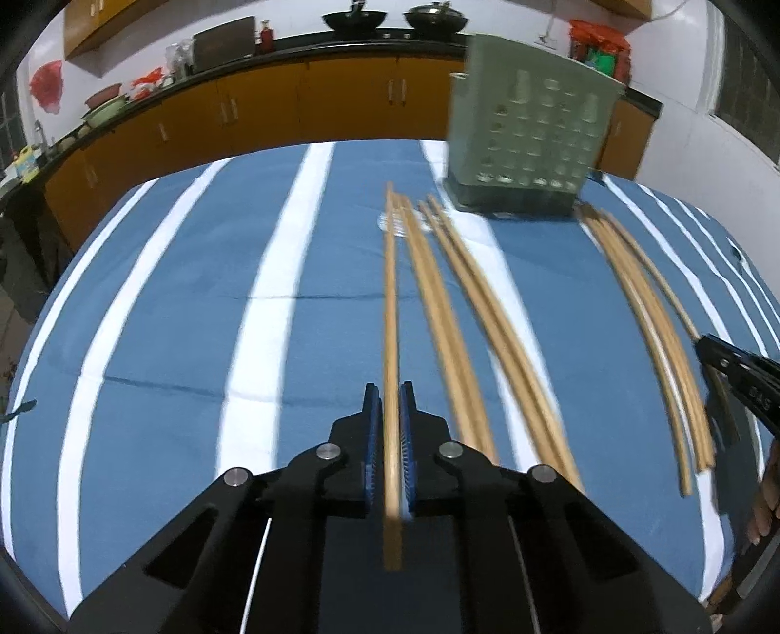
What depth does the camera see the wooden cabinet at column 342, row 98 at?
41.6 inches
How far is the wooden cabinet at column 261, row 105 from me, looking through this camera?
40.1 inches
